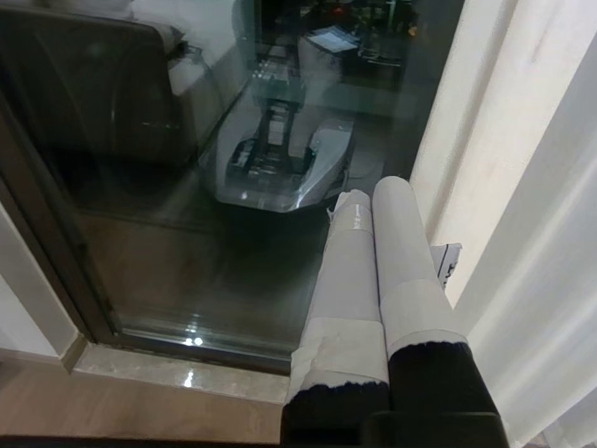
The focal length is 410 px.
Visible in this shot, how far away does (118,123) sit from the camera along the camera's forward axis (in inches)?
29.77

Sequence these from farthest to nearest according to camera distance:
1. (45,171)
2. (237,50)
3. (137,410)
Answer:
1. (137,410)
2. (45,171)
3. (237,50)

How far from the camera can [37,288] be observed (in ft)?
3.65

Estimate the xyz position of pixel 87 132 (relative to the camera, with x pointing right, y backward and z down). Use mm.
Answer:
(-381, -782, -164)

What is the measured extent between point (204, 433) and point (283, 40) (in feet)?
3.39

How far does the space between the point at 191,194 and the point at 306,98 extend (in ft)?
1.06

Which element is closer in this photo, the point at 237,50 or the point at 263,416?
the point at 237,50

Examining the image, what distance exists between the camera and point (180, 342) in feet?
4.19

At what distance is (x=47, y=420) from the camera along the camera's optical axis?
118.8 centimetres

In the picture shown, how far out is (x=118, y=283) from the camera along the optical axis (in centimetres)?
112.4

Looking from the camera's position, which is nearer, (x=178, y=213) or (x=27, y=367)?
(x=178, y=213)

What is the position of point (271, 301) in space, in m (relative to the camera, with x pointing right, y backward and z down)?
(-0.068, -1.057, 0.200)

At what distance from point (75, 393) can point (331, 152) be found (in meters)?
1.07

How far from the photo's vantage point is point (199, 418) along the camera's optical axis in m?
1.18

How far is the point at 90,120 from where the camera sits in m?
0.76

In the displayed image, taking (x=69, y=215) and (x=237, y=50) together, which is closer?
(x=237, y=50)

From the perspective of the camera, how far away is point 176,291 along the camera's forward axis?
3.606 feet

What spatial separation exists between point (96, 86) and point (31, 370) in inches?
39.23

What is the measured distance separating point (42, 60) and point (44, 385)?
3.226 ft

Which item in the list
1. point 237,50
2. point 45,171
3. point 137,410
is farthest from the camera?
point 137,410

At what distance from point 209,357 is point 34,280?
506mm

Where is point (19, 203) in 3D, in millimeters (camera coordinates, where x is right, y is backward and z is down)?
(-599, -940, -43)

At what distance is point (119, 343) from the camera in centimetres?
130.4
